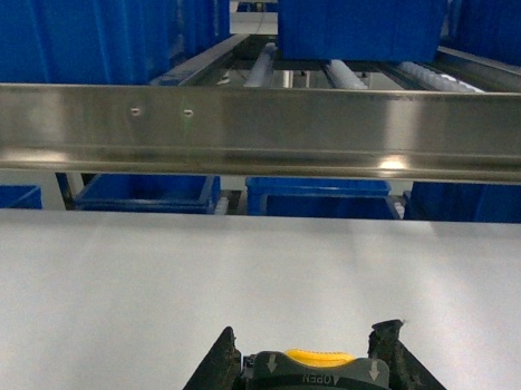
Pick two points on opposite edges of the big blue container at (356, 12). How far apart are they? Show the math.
Real size ≈ 31.5 cm
Opposite edges: (279, 12), (444, 12)
Size in pixels = 444 - 279 = 165 px
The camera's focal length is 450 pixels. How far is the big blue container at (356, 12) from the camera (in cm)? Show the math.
Depth = focal length × real size / size in pixels = 450 × 31.5 / 165 = 85.9 cm
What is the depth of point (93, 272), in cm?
50.1
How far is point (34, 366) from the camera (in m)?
0.402
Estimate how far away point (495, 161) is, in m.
0.496
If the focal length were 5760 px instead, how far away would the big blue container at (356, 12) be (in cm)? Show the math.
Depth = focal length × real size / size in pixels = 5760 × 31.5 / 165 = 1099.6 cm
